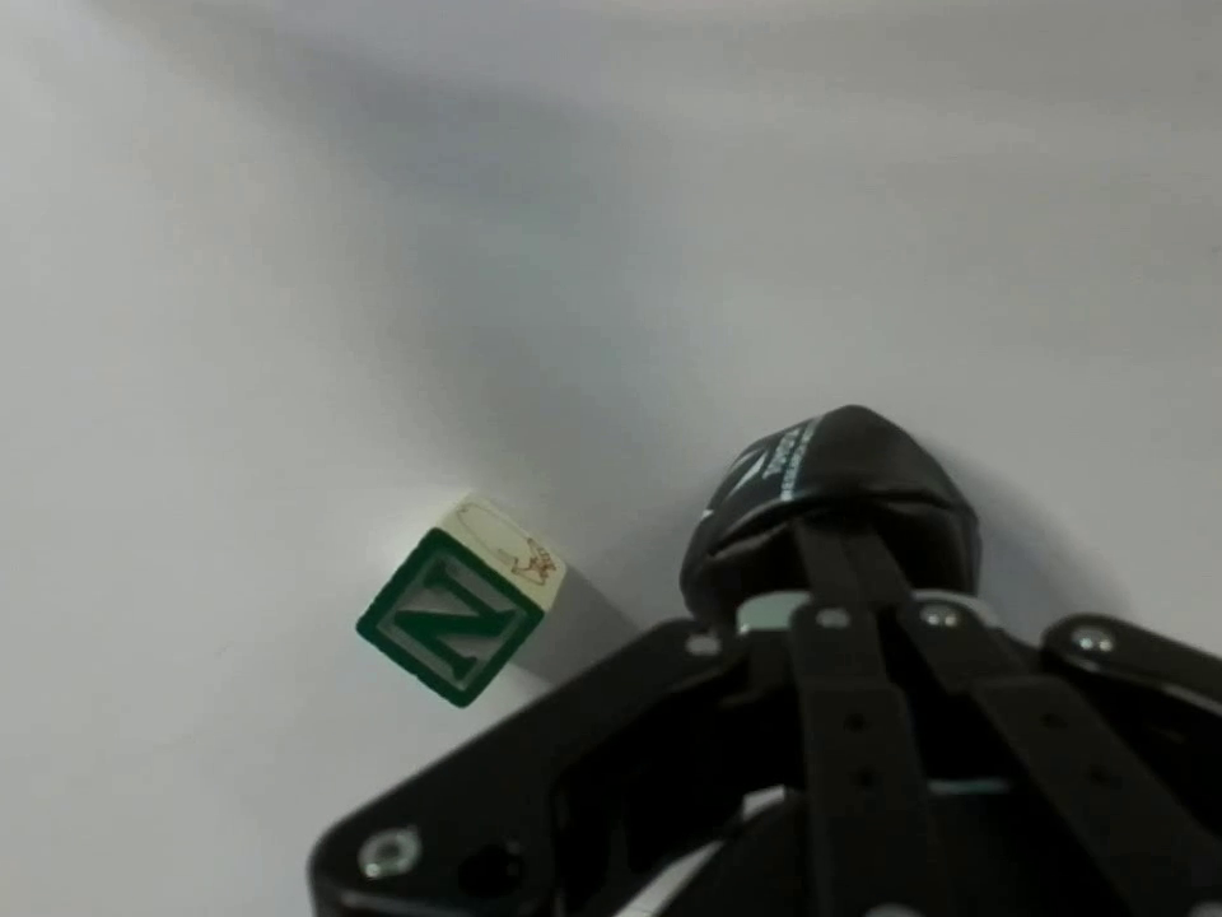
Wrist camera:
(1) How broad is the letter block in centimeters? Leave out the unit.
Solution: 2.9
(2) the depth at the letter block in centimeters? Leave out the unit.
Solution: 18.9
